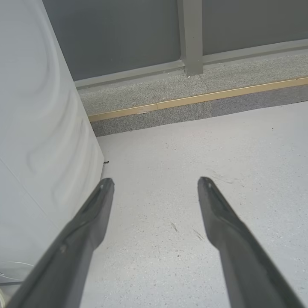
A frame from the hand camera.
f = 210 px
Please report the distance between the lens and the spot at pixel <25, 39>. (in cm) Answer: Somewhere near 41.9 centimeters.
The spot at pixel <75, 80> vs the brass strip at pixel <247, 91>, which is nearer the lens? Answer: The brass strip at pixel <247, 91> is the nearer one.
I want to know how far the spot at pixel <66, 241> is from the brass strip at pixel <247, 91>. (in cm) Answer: About 99.5 centimeters, straight-line.
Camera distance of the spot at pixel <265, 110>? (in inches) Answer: That's 37.2 inches.
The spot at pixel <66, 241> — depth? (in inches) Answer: Somewhere near 2.9 inches.
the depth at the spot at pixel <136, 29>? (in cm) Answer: 98.6 centimeters from the camera.
